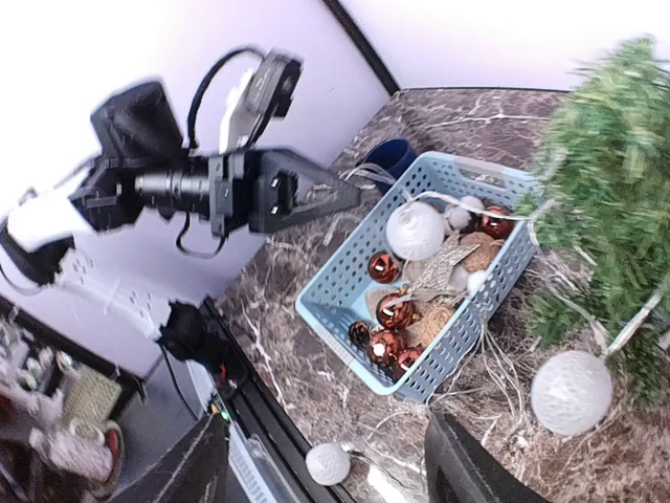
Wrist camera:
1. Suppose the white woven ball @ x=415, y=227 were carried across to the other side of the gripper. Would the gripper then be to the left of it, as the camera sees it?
no
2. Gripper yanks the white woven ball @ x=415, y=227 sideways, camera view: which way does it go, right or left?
left
